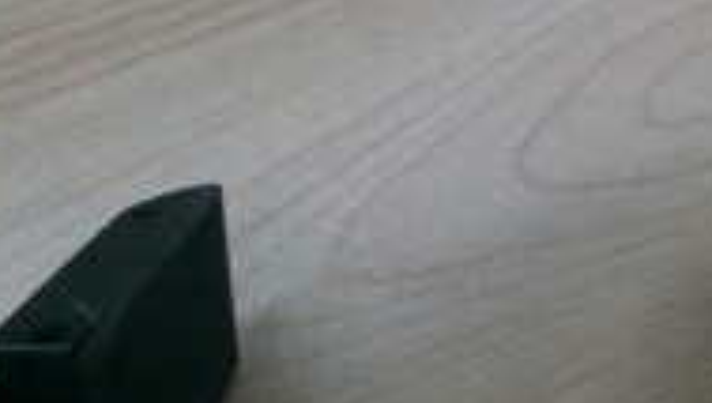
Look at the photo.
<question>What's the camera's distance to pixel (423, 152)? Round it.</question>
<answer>5 inches</answer>
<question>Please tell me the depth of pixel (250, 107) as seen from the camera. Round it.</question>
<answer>5 inches</answer>
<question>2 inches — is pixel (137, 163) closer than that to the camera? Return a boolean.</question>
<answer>false</answer>
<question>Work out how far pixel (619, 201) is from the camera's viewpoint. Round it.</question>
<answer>4 inches</answer>
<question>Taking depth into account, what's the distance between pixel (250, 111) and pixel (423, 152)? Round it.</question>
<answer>1 inch</answer>
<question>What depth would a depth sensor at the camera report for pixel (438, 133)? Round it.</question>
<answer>5 inches</answer>
